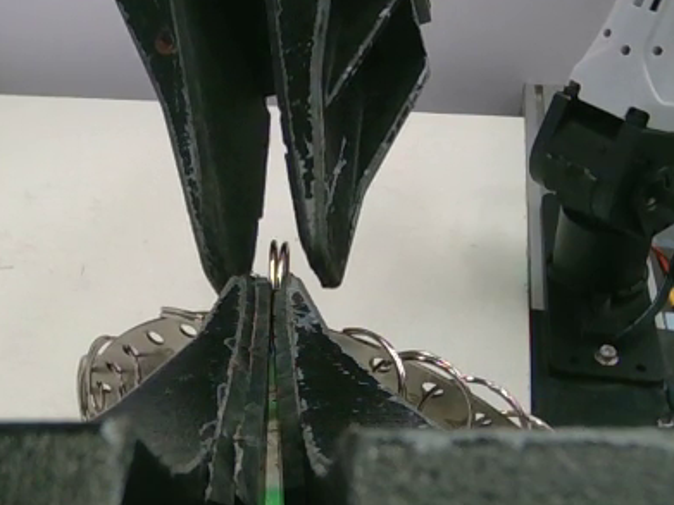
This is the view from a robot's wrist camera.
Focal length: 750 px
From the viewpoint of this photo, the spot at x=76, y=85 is 888 mm away.
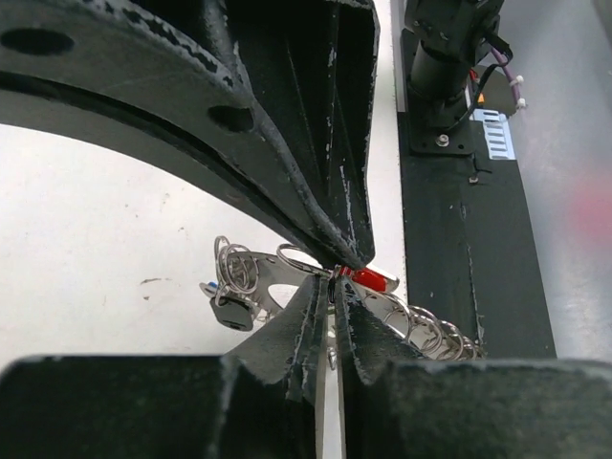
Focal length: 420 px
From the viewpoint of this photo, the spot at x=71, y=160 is 445 mm away.
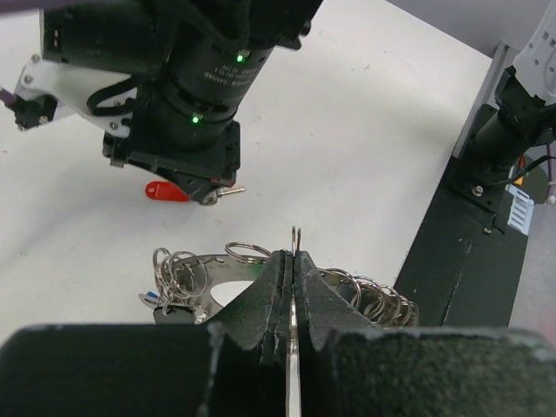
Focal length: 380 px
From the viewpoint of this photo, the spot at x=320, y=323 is 77 mm away.
